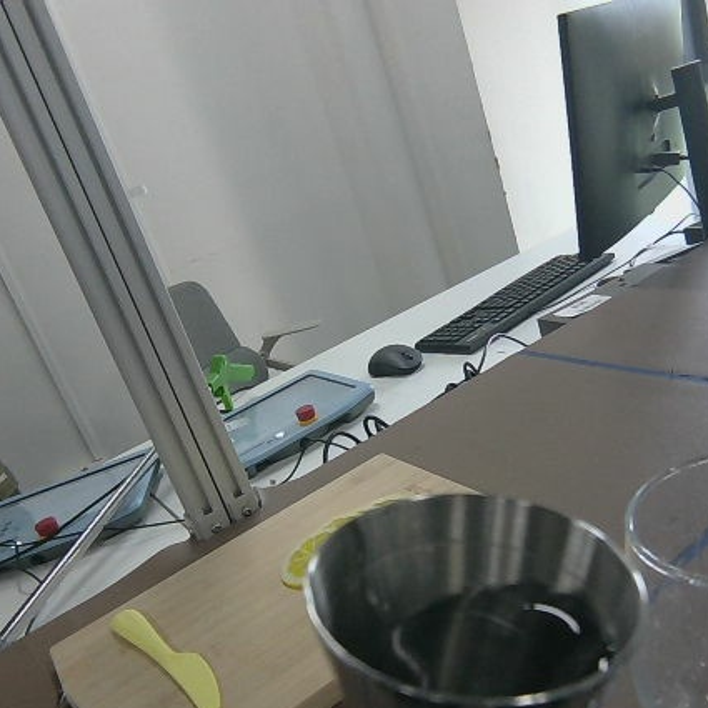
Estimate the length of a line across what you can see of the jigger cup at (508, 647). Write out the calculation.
True span: about 6.9 cm
Edge pixels: (325, 647), (628, 647)
Span in the image = 628 - 325 = 303 px
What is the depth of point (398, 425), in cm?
83.9
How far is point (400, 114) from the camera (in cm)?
260.5
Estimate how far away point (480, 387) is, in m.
0.87
